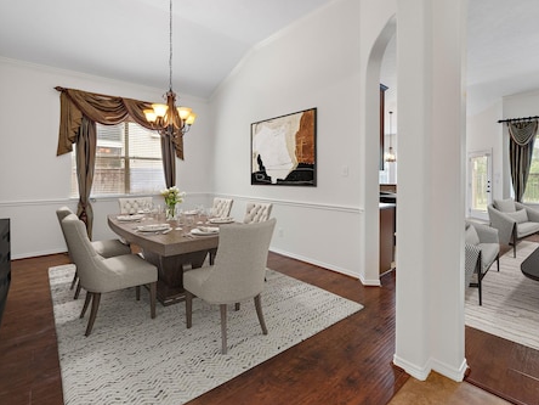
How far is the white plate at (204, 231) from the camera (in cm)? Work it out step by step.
Edges: (190, 231), (218, 231)
True size ≈ 25.7 cm
Size in pixels = 218 − 190 = 28 px
Focal length ≈ 290 px
Depth = focal length × true size / size in pixels = 290 × 25.7 / 28 = 266.2 cm
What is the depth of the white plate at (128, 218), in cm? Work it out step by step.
Edges: (115, 217), (143, 217)
True size ≈ 32.0 cm
Size in pixels = 143 − 115 = 28 px
Depth = focal length × true size / size in pixels = 290 × 32.0 / 28 = 331.4 cm
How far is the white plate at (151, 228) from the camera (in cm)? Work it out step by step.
Edges: (136, 229), (170, 227)
True size ≈ 32.2 cm
Size in pixels = √((170 − 136)² + (229 − 227)²) = 34 px
Depth = focal length × true size / size in pixels = 290 × 32.2 / 34 = 274.6 cm
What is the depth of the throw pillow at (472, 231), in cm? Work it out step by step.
Edges: (468, 220), (468, 245)
True size ≈ 26.2 cm
Size in pixels = 245 − 220 = 25 px
Depth = focal length × true size / size in pixels = 290 × 26.2 / 25 = 303.9 cm
